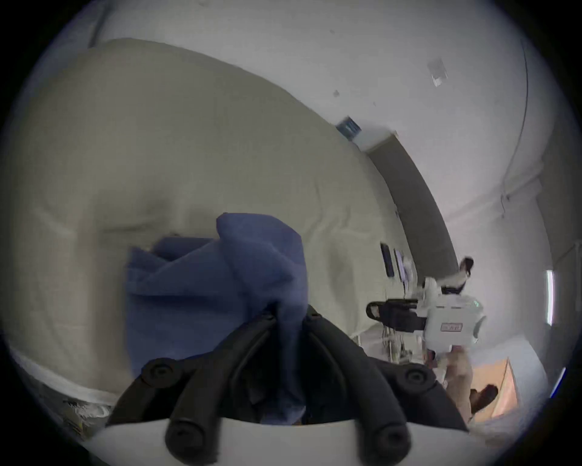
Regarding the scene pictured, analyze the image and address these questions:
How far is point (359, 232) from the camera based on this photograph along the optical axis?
1.864ft

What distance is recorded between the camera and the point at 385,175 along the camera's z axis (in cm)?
109.8

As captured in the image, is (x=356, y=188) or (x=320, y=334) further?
(x=356, y=188)

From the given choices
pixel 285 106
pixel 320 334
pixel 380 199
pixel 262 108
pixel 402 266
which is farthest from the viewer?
pixel 380 199

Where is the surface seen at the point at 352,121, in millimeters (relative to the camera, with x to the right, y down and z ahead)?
(462, -842, 1060)

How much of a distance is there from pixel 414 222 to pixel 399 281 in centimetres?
45.0

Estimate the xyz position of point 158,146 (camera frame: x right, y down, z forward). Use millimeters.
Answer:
(-236, -156, 219)

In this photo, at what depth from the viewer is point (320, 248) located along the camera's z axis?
15.78 inches

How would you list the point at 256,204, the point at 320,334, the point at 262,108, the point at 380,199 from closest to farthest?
the point at 320,334, the point at 256,204, the point at 262,108, the point at 380,199

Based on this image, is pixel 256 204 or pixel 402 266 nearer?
pixel 256 204

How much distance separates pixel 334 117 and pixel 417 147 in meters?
1.008

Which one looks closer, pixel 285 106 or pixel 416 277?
pixel 285 106

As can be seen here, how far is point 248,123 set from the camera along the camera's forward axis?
40.5cm

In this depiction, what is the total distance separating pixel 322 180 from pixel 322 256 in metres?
0.269

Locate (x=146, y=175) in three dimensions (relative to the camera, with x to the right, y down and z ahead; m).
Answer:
(-0.225, -0.091, 0.195)

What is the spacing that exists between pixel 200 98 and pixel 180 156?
246 mm

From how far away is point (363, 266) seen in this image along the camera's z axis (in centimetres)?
51.0

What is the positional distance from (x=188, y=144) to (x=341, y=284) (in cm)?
46.0

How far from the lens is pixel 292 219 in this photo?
1.222ft

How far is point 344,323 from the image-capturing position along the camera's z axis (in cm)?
36.0

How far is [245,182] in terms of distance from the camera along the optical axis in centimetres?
32.4

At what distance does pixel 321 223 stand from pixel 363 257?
20.7 centimetres

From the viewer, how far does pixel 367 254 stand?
0.552m
